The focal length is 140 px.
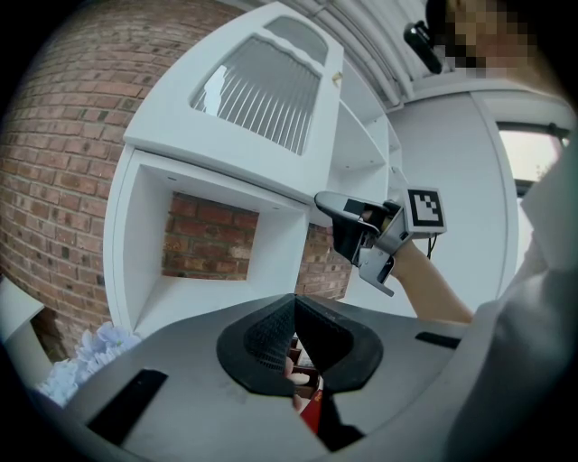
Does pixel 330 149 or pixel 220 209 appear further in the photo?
pixel 220 209

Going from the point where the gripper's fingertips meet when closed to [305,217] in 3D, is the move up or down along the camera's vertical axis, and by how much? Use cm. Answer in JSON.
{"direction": "up", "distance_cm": 7.6}

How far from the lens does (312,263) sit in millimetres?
710

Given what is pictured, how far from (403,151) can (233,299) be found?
1.471 meters

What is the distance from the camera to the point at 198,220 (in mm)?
388

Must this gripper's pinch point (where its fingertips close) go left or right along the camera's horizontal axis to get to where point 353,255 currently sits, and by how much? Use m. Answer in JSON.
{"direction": "right", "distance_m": 0.100}

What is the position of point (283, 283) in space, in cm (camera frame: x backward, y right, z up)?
(-26.1, -1.7, -11.0)

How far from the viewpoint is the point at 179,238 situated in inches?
14.14

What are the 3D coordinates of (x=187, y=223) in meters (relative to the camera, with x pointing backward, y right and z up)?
(-0.370, -0.330, 0.018)

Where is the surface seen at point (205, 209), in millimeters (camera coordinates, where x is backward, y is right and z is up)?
(-398, -281, 63)

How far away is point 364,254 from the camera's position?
0.590ft

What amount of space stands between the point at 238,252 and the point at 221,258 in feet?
0.215

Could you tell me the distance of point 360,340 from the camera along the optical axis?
0.048 metres

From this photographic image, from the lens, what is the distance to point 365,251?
18.1cm

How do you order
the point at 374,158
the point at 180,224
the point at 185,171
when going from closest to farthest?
the point at 185,171 → the point at 180,224 → the point at 374,158

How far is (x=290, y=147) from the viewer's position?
19.1 cm

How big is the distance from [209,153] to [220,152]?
13 millimetres

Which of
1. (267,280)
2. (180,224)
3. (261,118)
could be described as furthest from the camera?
(180,224)

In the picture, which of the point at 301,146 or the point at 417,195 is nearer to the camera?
the point at 417,195

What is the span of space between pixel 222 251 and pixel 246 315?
42.9 cm

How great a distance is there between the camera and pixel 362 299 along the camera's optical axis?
757 millimetres

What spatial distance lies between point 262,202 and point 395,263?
0.229m

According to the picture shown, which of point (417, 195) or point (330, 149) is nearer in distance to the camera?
point (417, 195)

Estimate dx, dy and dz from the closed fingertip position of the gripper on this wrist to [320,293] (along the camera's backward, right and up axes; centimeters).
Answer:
(-67.1, 16.5, -34.5)

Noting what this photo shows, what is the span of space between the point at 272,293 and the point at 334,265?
630 mm

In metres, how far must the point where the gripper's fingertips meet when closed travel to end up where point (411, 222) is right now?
0.152

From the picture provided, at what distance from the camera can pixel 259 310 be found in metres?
0.079
